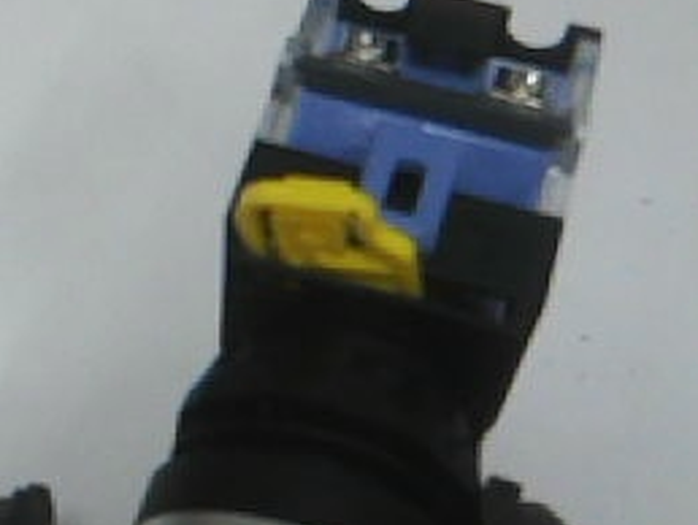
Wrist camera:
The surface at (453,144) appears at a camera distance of twelve centimetres.
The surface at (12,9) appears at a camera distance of seventeen centimetres.
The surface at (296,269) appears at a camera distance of eleven centimetres.
